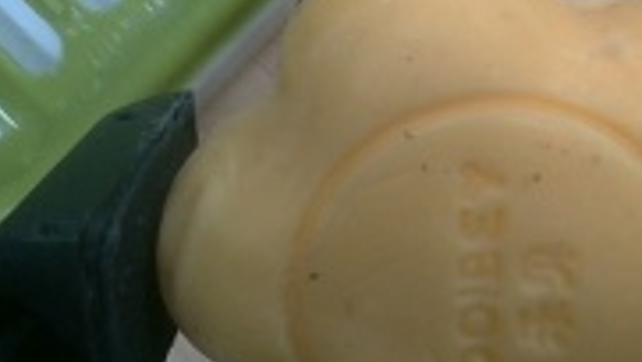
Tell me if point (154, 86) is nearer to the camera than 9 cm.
no

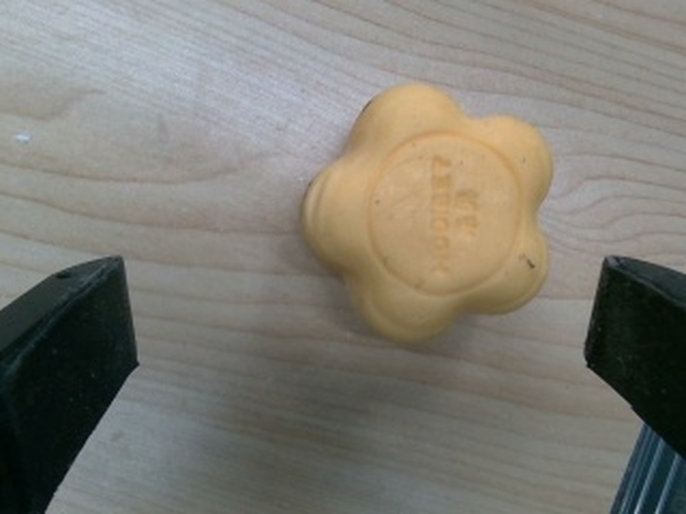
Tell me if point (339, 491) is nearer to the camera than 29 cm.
yes

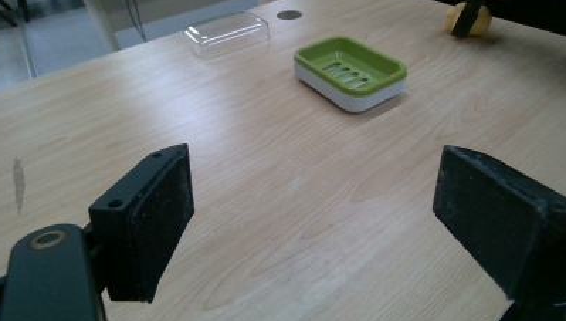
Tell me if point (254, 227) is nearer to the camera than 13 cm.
no

